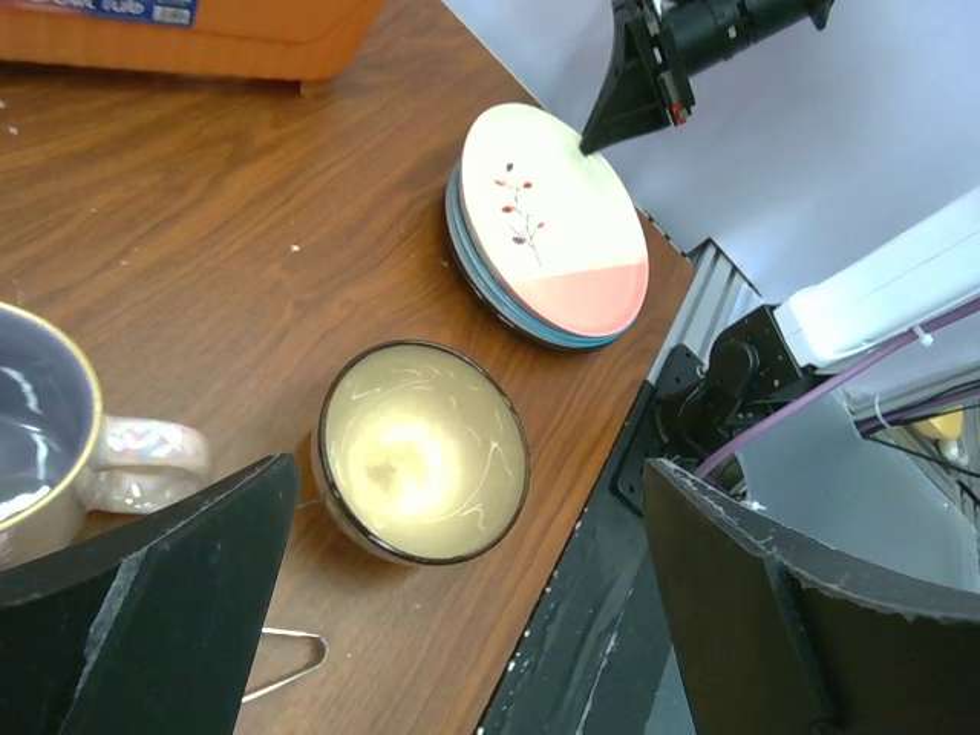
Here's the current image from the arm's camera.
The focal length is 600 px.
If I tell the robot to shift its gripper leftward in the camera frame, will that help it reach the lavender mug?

yes

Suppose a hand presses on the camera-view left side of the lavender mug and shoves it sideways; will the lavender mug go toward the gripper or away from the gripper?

toward the gripper

